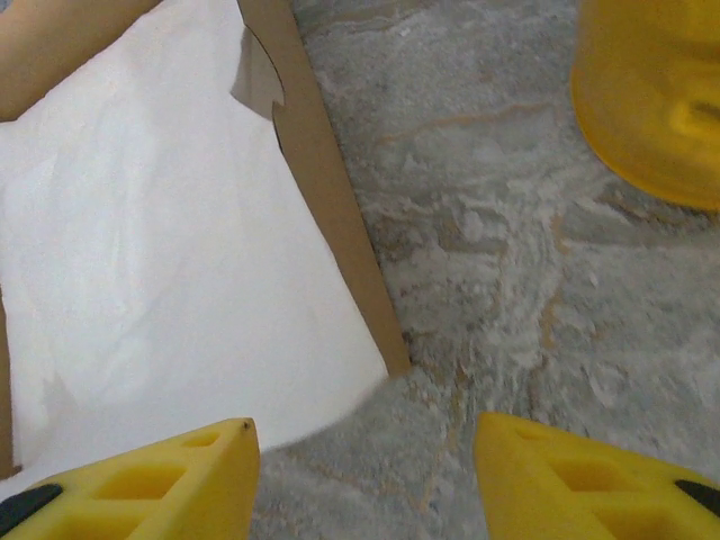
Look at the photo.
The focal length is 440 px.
<question>gap between jaw tips and the yellow cup? Don't use digits.</question>
<answer>Nine centimetres.</answer>
